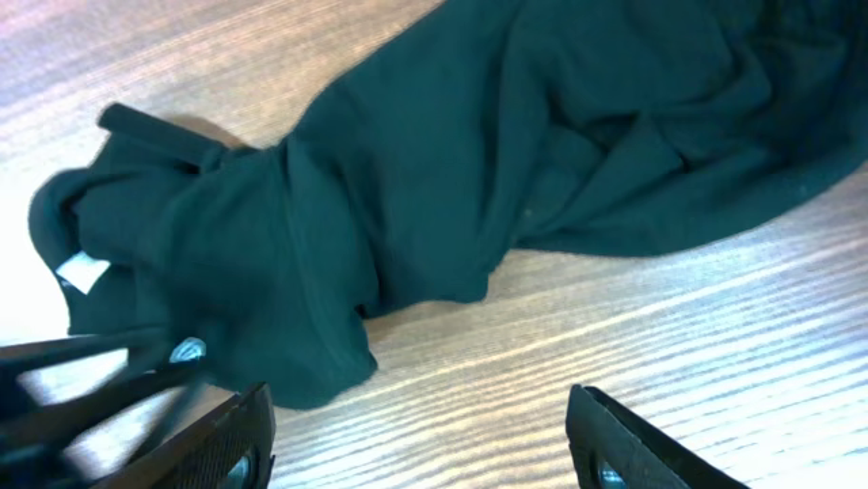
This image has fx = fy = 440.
[request] What is the distance that the fingertips are from the white label at <83, 269>, in cm?
[reply] 26.1 cm
